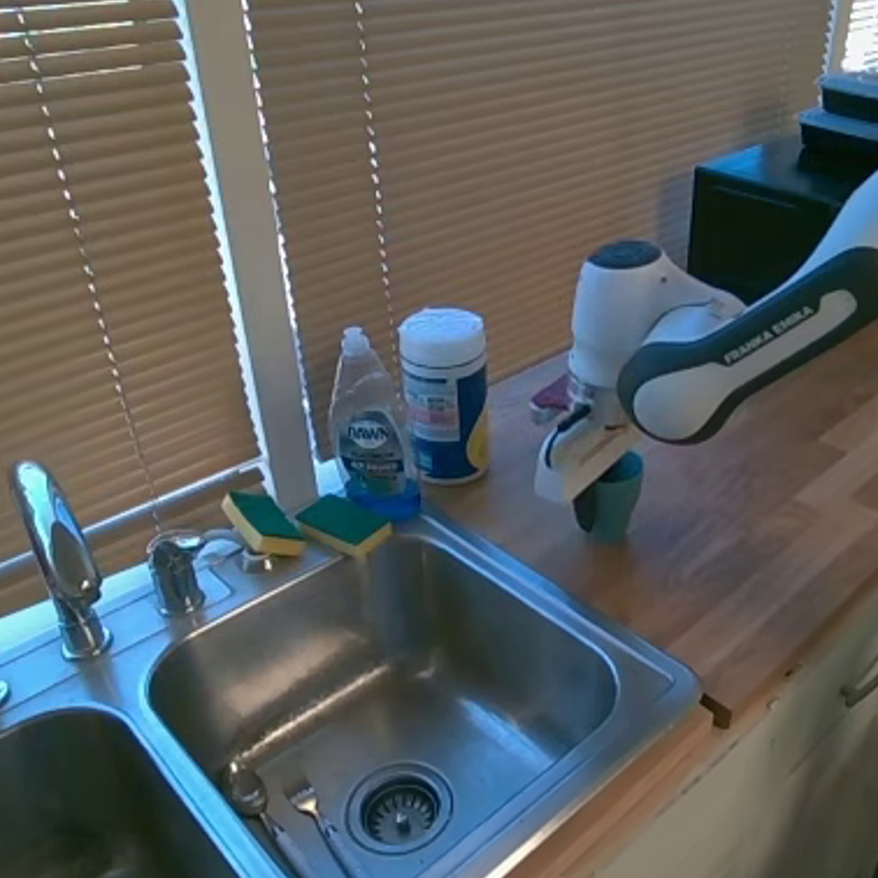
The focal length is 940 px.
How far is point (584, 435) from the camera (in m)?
0.940
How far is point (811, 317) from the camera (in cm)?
73.6
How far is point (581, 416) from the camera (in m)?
0.941
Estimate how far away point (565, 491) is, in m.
0.952
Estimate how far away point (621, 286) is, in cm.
86.0
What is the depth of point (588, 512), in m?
1.047
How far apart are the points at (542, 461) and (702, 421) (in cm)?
19.8
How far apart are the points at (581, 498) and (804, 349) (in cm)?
36.0
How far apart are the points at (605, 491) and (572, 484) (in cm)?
11.4
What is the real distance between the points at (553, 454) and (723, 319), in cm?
21.1
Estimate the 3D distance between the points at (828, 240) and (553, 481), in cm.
35.5
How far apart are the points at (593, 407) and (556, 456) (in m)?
0.062
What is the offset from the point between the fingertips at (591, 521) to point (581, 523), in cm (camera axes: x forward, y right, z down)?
-1.6, -1.2, 0.1
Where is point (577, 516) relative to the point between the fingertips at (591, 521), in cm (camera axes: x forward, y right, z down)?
-1.9, -1.7, -0.7
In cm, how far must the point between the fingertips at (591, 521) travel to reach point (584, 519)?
2.7
